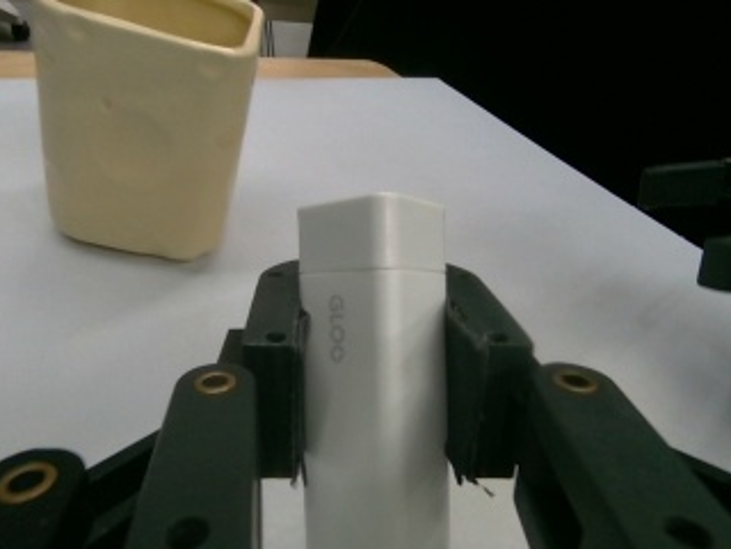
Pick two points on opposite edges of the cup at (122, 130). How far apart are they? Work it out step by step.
Actual span ≈ 8.1 cm
Opposite edges: (42, 130), (243, 130)
Span in the image = 243 − 42 = 201 px
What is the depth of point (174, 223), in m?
0.23
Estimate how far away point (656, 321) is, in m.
0.33
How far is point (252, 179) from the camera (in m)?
0.33
